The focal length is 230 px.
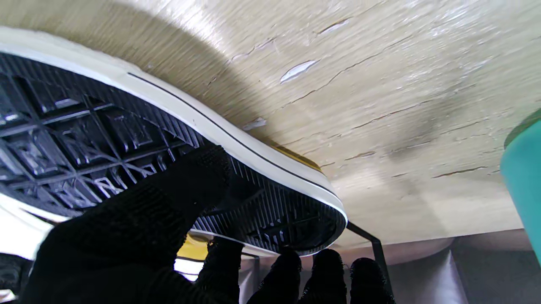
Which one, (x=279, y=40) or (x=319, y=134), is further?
(x=319, y=134)

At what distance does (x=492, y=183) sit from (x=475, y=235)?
207 millimetres

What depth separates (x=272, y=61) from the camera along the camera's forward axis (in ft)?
0.34

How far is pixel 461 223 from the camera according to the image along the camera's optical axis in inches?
10.85

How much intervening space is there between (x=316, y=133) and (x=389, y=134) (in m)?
0.04

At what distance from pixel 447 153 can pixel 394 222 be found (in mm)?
158

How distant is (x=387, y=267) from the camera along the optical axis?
0.39m

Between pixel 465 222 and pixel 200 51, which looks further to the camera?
pixel 465 222

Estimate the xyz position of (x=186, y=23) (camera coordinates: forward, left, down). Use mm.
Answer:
(89, 30, -54)

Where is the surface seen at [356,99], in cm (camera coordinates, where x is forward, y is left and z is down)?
(11.9, -4.8, -3.2)

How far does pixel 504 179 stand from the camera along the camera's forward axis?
0.15 meters

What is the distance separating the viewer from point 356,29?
0.09 metres

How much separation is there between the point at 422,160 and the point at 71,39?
0.699ft

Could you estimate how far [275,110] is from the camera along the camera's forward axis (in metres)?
0.13

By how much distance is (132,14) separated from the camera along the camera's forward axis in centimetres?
8.8

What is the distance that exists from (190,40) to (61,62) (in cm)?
4.9

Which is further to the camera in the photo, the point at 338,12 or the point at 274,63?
the point at 274,63

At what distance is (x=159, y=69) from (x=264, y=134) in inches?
2.73

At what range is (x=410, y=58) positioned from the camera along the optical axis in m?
0.10

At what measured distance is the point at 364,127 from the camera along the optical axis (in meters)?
0.14

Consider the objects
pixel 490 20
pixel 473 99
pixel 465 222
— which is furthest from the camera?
pixel 465 222

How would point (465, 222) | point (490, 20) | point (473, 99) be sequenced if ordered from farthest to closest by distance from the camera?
point (465, 222)
point (473, 99)
point (490, 20)

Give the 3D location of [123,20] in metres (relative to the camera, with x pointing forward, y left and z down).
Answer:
(0.089, 0.055, -0.055)
